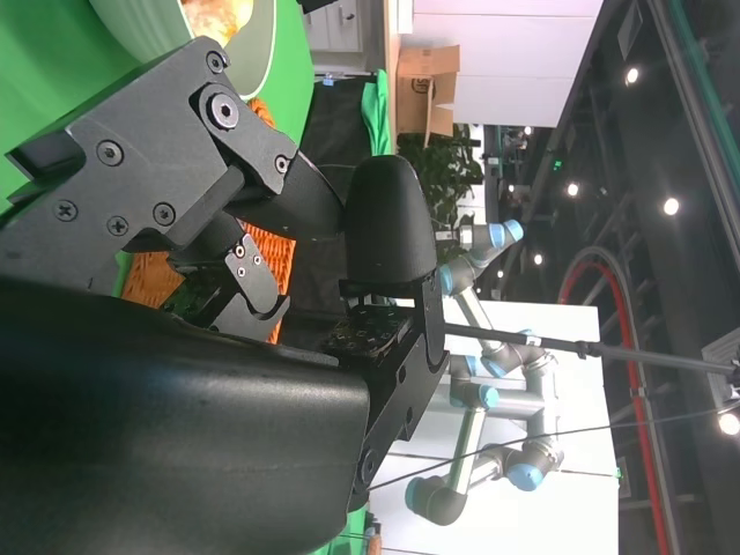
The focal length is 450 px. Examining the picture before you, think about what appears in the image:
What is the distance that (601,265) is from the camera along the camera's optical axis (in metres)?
4.576

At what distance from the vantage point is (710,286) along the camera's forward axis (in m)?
2.949

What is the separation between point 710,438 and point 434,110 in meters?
2.756

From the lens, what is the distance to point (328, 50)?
212.0cm

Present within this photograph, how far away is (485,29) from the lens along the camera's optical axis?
2.274 metres

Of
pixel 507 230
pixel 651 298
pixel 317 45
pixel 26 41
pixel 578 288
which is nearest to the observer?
pixel 26 41

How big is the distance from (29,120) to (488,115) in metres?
2.806

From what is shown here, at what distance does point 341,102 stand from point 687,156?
303.0cm

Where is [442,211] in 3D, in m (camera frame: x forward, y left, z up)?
(4.500, -0.660, 0.658)

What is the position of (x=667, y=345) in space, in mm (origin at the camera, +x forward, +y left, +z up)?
(3468, -2273, -534)

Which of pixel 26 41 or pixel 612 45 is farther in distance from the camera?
pixel 612 45

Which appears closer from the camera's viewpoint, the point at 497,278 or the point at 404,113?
the point at 404,113

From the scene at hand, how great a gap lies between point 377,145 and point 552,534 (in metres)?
1.543

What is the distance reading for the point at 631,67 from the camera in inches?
152.57

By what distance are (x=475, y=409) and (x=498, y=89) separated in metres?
1.958

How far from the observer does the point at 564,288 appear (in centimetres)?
517.7

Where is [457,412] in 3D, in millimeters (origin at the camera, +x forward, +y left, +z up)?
(1583, -286, -478)

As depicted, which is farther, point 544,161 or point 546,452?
point 544,161

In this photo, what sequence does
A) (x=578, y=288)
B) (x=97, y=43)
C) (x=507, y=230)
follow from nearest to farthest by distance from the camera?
(x=97, y=43)
(x=507, y=230)
(x=578, y=288)

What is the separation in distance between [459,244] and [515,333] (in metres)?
0.444

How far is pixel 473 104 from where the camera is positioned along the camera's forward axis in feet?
8.835

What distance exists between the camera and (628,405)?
3.660 meters

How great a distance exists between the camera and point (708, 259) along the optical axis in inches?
117.22
